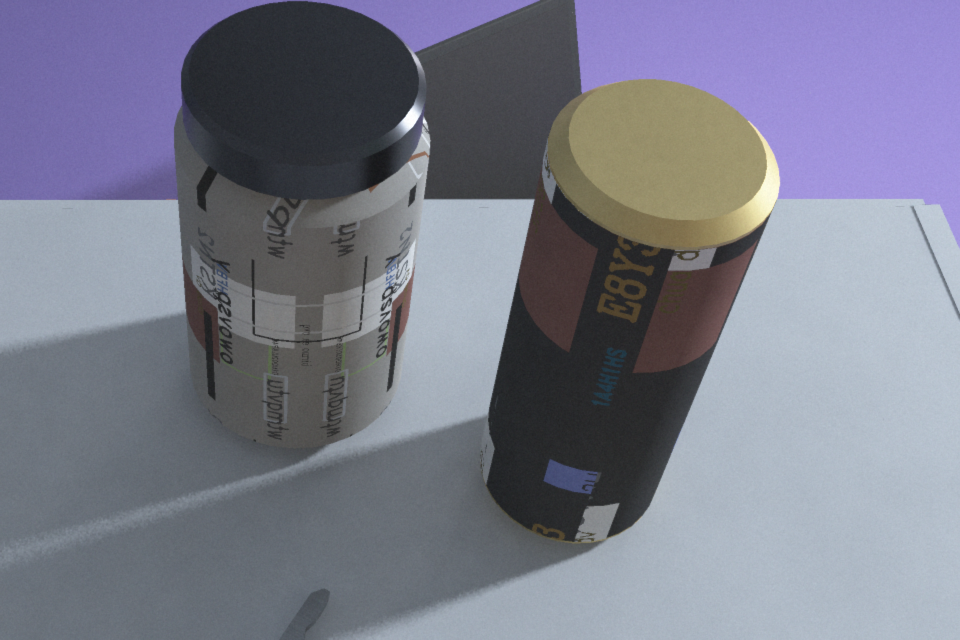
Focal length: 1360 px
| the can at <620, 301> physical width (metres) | 0.05 |
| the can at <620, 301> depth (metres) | 0.31 |
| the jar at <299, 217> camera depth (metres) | 0.32 |
